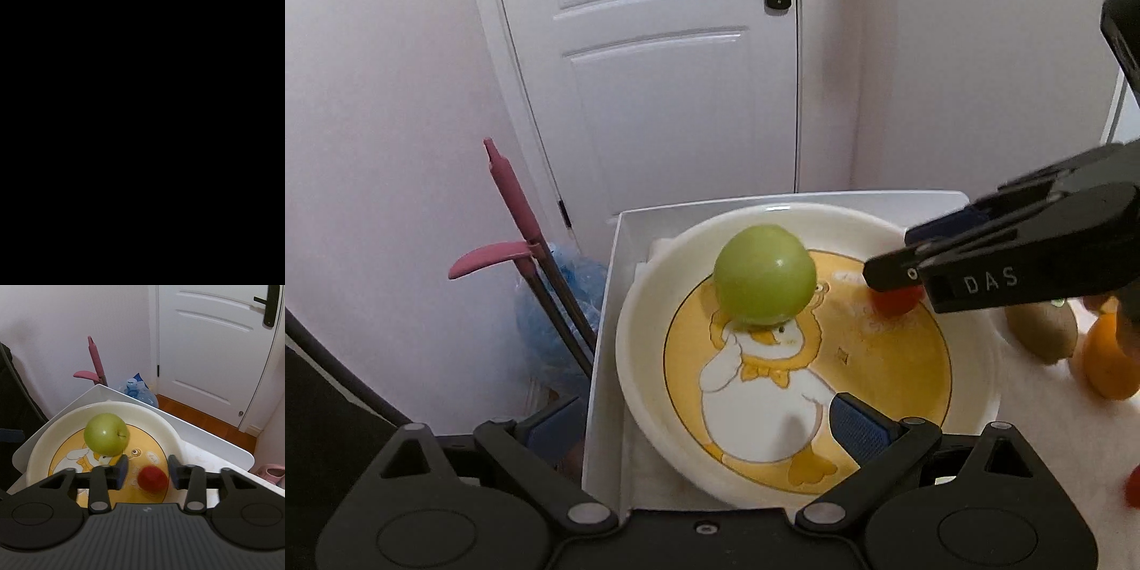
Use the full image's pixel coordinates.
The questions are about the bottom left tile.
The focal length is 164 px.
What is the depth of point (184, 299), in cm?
78.1
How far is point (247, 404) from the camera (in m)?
1.00
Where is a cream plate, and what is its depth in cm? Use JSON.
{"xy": [41, 442], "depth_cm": 19.1}
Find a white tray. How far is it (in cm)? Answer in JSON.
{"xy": [209, 436], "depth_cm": 19.5}
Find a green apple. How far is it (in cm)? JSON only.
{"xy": [106, 433], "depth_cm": 18.0}
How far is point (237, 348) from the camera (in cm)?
79.9
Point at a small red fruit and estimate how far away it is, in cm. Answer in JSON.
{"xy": [153, 479], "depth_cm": 16.7}
